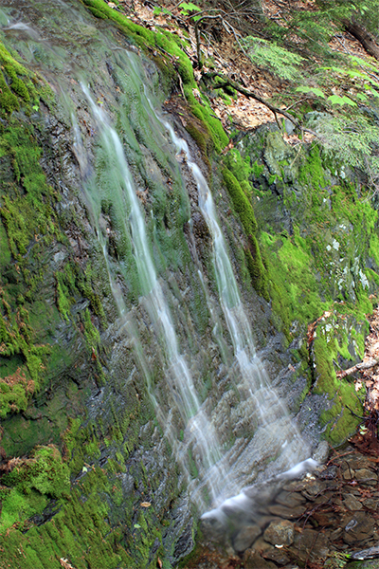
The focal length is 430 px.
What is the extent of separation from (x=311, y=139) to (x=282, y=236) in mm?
2345

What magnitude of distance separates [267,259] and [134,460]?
3.86m

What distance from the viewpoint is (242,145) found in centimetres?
706

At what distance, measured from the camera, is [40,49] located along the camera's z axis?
4.33 meters

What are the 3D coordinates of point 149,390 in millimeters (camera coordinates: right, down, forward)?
(-391, 1026, 4164)

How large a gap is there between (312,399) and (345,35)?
35.7ft

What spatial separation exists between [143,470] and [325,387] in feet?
11.6

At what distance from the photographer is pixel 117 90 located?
479 cm

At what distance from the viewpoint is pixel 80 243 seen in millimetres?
3752

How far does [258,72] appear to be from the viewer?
9195mm

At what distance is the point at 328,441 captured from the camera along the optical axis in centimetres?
603

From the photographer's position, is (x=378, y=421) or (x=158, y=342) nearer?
(x=158, y=342)

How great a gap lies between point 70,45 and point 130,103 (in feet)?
2.99

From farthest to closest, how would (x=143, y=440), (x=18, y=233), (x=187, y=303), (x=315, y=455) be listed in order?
(x=315, y=455)
(x=187, y=303)
(x=143, y=440)
(x=18, y=233)

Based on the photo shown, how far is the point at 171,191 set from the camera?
491cm

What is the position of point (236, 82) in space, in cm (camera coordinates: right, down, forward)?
(85, -364, 775)

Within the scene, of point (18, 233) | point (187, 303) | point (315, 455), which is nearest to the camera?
point (18, 233)

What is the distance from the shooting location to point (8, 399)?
116 inches

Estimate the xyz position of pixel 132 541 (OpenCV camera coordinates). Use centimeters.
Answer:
(-48, 215, 359)

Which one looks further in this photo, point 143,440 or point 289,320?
point 289,320

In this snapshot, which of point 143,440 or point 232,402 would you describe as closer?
point 143,440

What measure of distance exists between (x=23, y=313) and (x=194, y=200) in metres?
2.72

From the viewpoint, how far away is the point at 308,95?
9.02 meters
